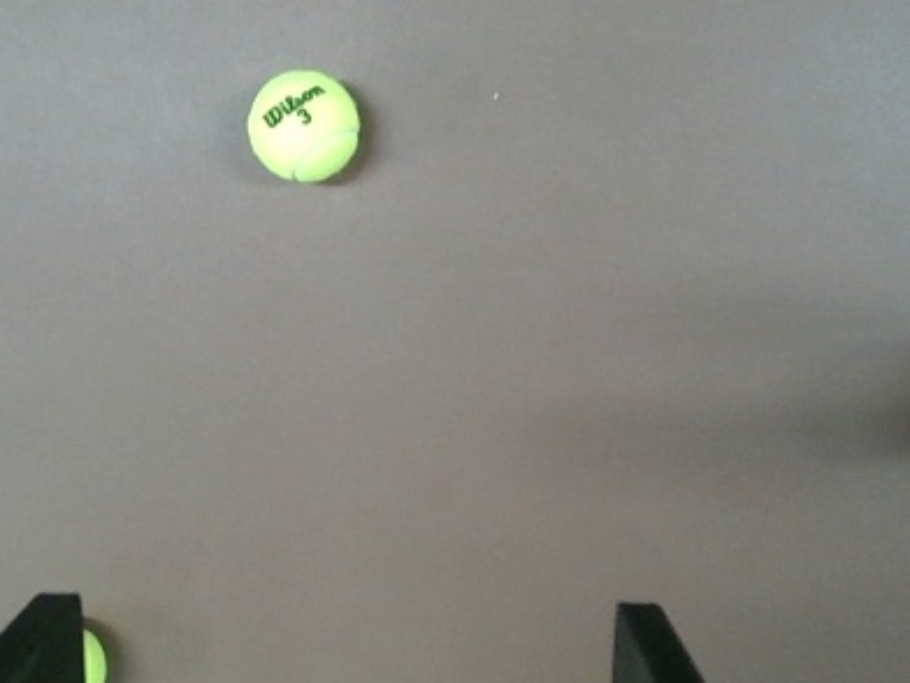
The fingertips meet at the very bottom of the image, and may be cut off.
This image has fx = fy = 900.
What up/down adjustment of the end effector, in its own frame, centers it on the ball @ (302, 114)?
0.146 m up

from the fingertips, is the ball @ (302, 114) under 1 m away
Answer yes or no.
yes

